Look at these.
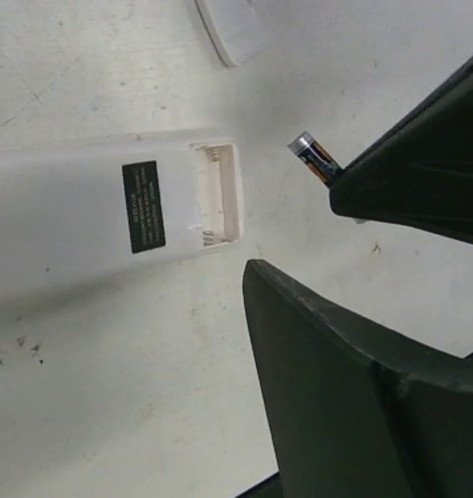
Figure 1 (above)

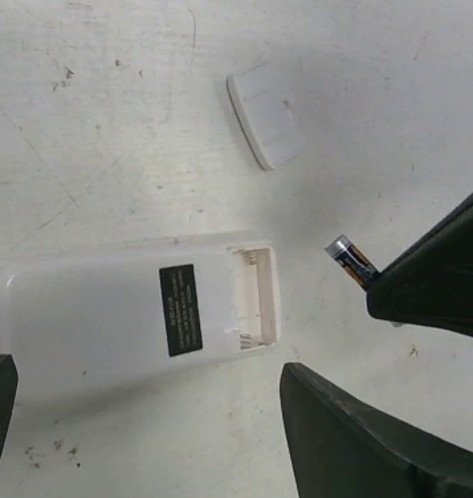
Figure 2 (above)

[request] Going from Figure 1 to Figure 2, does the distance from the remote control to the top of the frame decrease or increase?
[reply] Increase.
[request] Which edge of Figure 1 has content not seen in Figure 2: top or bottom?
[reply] Bottom.
